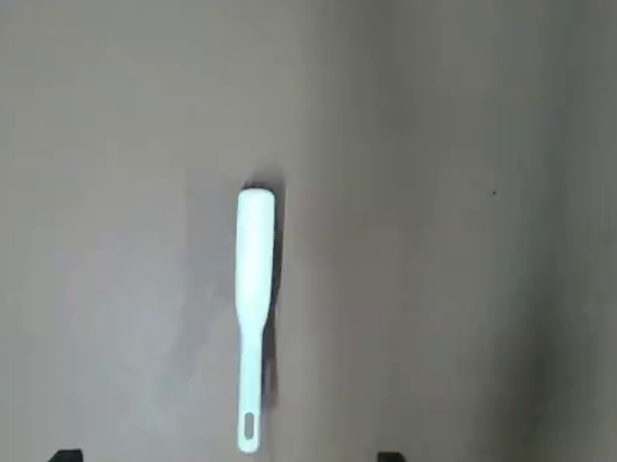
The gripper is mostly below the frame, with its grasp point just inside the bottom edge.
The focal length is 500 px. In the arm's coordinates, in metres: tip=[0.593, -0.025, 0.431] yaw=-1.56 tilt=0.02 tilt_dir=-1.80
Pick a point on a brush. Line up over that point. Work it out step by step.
Brush: pixel (255, 259)
Going straight down, the gripper lands at: (250, 299)
Error right in the image ≈ 0.005 m
Error up in the image ≈ 0.044 m
Image right, in the arm's axes = (cos(yaw), sin(yaw)) = (cos(-1.56), sin(-1.56)) = (0.011, -1.000)
Image up, in the arm's axes = (-sin(yaw), cos(yaw)) = (1.000, 0.011)
Move = error right × image right + error up × image up = 0.005 × (0.011, -1.000) + 0.044 × (1.000, 0.011) = (0.044, -0.005) m
Goal = tip + move = (0.593, -0.025) + (0.044, -0.005) = (0.637, -0.030) m
Distance to move = √(0.044² + (-0.005)²) = 0.044 m
Lined up before the move (within 0.02 m)? 0.044 ≥ 0.02, so no
